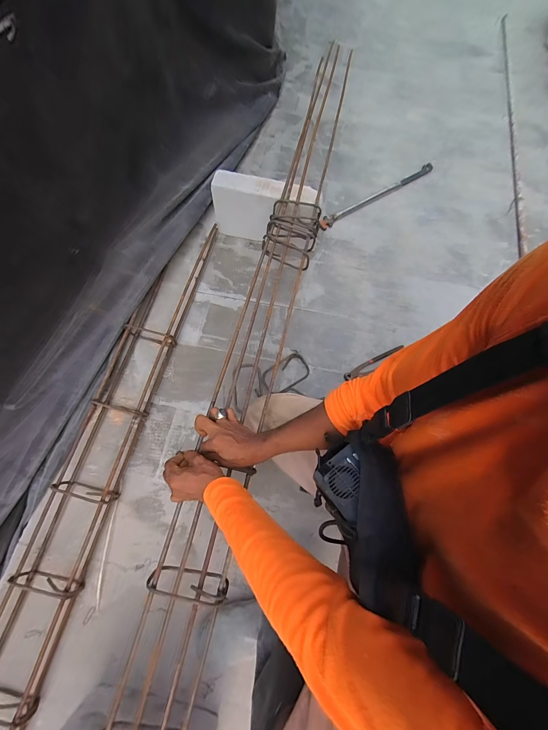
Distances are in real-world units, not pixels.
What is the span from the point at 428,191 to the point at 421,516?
50.95 inches

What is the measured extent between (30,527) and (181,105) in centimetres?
131.7

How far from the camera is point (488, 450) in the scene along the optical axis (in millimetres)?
251

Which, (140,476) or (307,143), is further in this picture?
(307,143)

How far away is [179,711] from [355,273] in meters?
1.215

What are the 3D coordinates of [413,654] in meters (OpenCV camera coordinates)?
(0.110, 0.230, 0.238)

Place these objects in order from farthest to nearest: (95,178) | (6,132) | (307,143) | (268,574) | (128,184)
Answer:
(307,143)
(128,184)
(95,178)
(6,132)
(268,574)

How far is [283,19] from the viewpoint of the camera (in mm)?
1517

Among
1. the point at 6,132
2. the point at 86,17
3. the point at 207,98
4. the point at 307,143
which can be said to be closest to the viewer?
the point at 6,132

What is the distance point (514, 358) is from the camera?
22.1cm

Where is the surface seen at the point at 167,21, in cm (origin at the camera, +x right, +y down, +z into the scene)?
(-29.0, -93.5, 81.4)

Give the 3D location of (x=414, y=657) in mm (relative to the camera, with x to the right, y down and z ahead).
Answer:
(110, 230, 235)

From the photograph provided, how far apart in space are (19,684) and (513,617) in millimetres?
983

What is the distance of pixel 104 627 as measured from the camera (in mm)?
682

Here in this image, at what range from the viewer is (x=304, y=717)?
354 mm

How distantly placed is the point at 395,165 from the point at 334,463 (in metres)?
1.331

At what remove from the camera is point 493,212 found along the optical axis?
1.155 meters

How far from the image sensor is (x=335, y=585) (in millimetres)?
355

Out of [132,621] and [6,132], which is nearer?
[6,132]

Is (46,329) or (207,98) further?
(207,98)

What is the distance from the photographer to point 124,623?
68.6 centimetres

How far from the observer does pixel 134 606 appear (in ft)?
2.288

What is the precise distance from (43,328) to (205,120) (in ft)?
2.960
